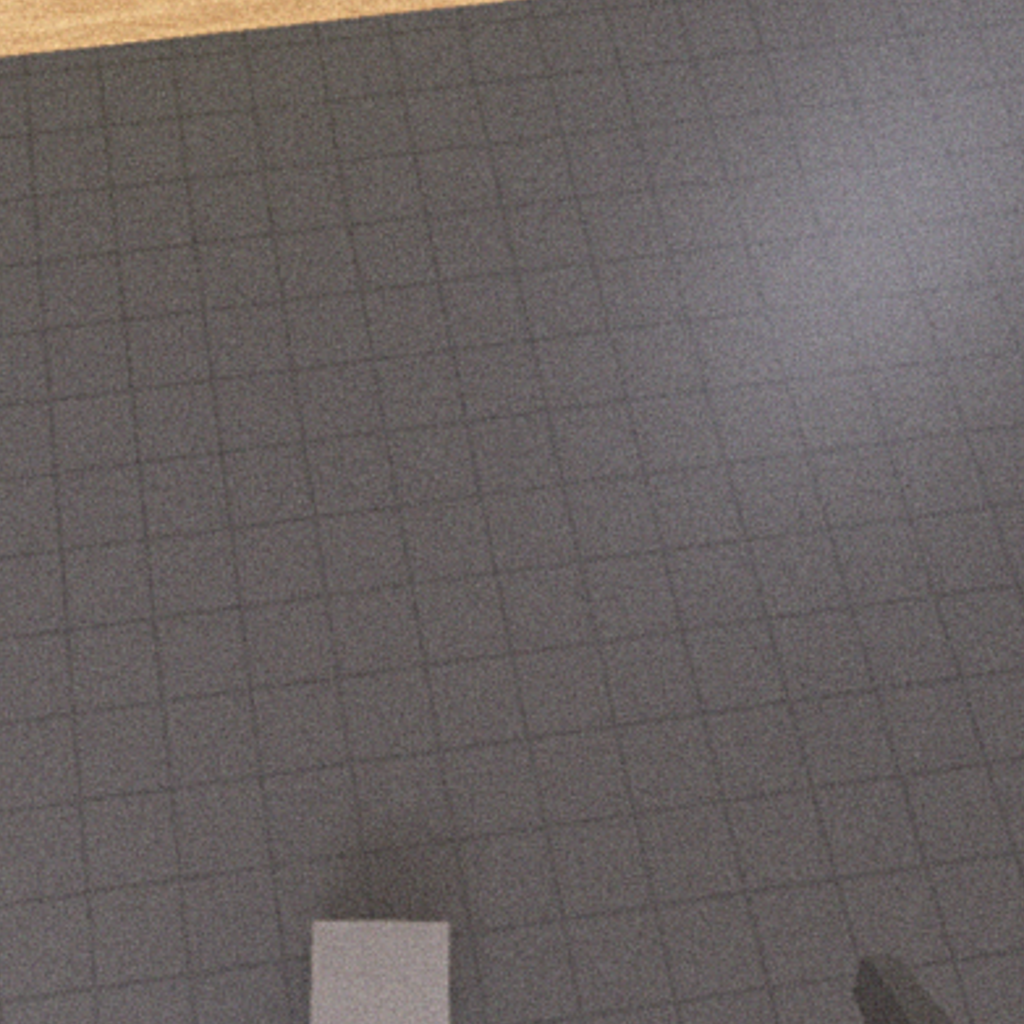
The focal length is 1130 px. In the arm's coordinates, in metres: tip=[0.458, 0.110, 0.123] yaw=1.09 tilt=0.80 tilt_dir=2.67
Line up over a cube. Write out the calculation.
Cube: at (381, 993)
Spot straight below the gripper: (386, 990)
Offset right in the picture: about -0.002 m
Offset up in the picture: about -0.001 m
Picture right, in the arm's axes = (cos(yaw), sin(yaw)) = (cos(1.09), sin(1.09)) = (0.462, 0.887)
Picture up, in the arm's axes = (-sin(yaw), cos(yaw)) = (-0.887, 0.462)
Move = offset right * picture right + offset up * picture up = -0.002 * (0.462, 0.887) + (-0.001) * (-0.887, 0.462) = (0.000, -0.002) m
Target = tip + move = (0.458, 0.110) + (0.000, -0.002) = (0.458, 0.108) m
Length of the move = sqrt(0.000^2 + (-0.002)^2) = 0.002 m
Already lined up (within 0.02 m)? 0.002 < 0.02, so yes
